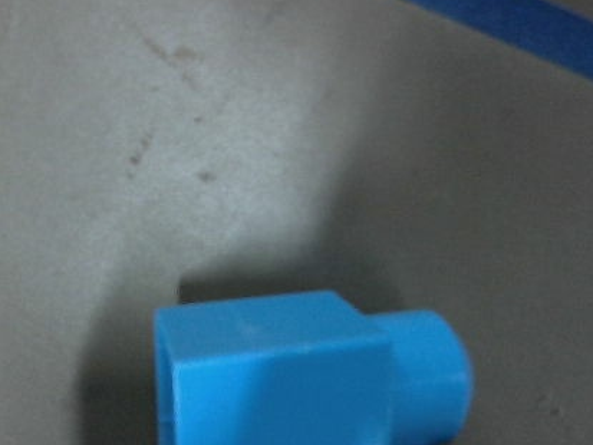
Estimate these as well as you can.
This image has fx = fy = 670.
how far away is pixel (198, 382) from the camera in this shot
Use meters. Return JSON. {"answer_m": 0.101}
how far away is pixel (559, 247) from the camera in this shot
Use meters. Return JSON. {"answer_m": 0.142}
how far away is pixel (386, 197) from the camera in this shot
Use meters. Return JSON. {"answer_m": 0.139}
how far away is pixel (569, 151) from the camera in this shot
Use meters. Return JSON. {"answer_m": 0.137}
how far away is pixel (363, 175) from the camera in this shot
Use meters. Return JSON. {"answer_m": 0.138}
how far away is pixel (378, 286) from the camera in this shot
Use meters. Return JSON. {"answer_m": 0.144}
